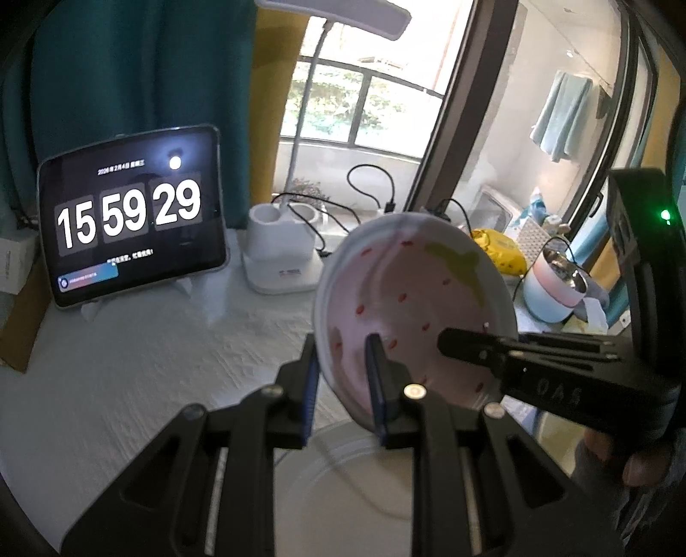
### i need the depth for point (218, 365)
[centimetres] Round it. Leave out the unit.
22

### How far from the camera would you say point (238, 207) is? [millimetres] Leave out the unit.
330

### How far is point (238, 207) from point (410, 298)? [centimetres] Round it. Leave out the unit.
27

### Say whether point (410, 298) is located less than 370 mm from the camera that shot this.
Yes

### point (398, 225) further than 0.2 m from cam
No

